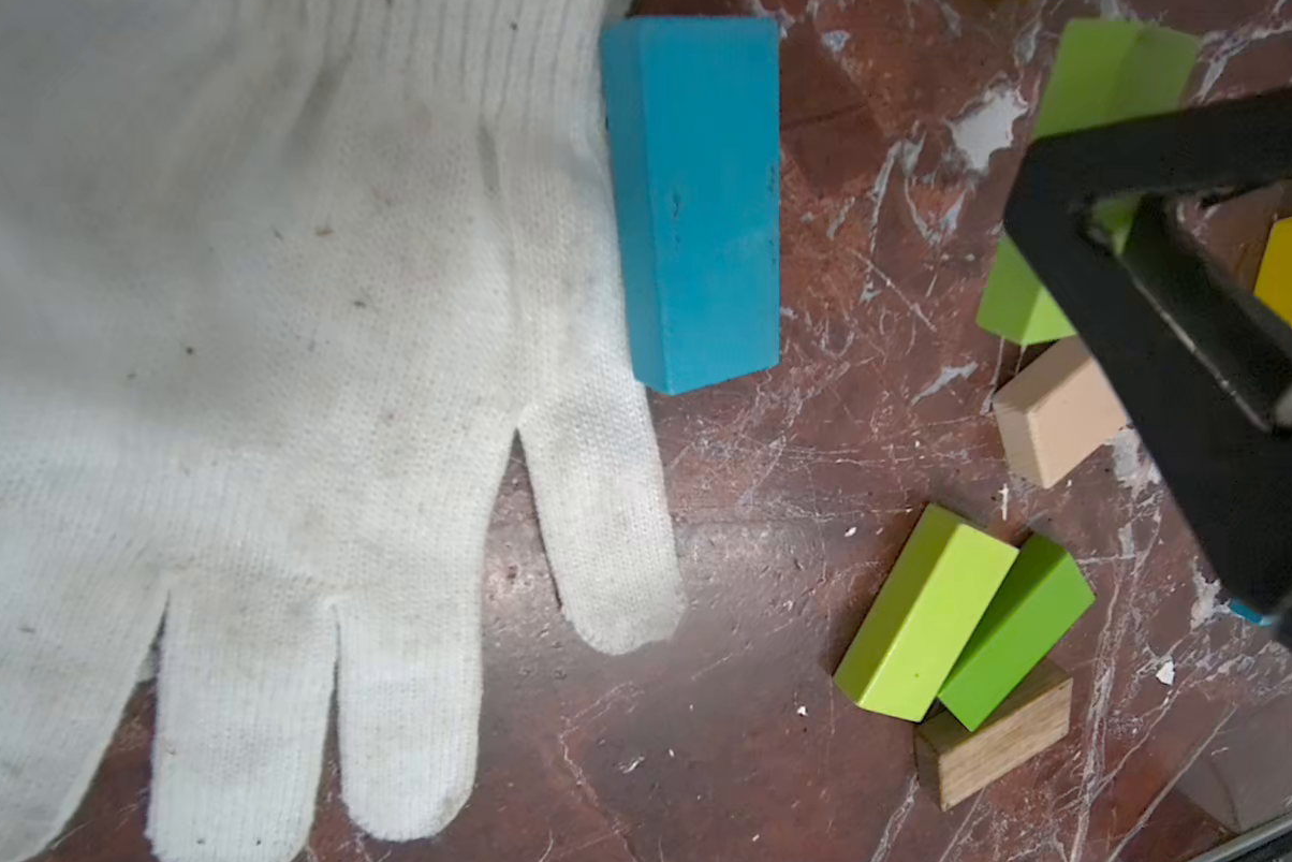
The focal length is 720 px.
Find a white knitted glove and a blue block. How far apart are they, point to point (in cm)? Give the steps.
White knitted glove: at (237, 261), depth ~ 11.6 cm
Blue block: at (688, 69), depth ~ 12.3 cm
Offset across the image ~ 8.0 cm
Depth offset = 12.3 - 11.6 = 0.7 cm
Distance = sqrt(offset across the image**2 + depth offset**2) = sqrt(8.0**2 + 0.7**2) = 8.0 cm
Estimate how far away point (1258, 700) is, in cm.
37.1
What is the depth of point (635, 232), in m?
0.14
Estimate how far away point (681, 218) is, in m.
0.13
